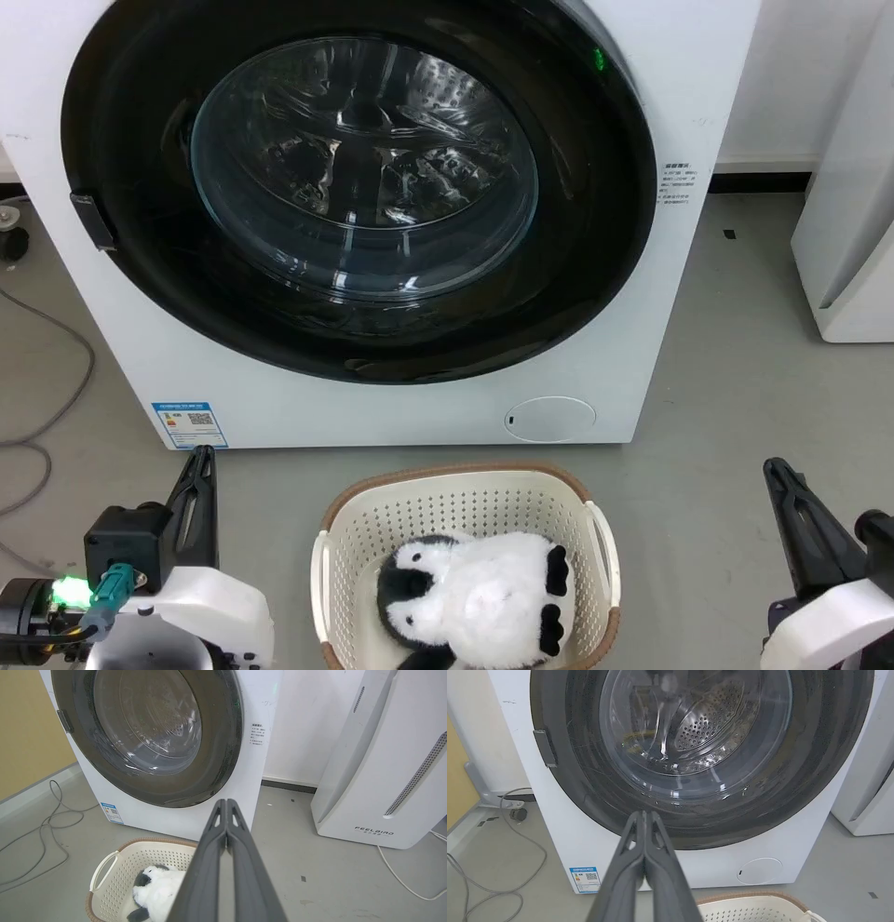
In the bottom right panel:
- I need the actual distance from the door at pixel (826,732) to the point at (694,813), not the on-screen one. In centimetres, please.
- 24.6 centimetres
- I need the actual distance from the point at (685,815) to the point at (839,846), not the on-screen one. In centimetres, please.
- 64.4 centimetres
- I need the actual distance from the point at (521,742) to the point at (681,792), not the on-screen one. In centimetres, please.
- 31.1 centimetres
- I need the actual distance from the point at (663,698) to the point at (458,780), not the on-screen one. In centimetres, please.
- 94.1 centimetres
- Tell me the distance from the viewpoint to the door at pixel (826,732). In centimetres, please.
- 37.2 centimetres
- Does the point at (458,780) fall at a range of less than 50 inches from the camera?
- yes
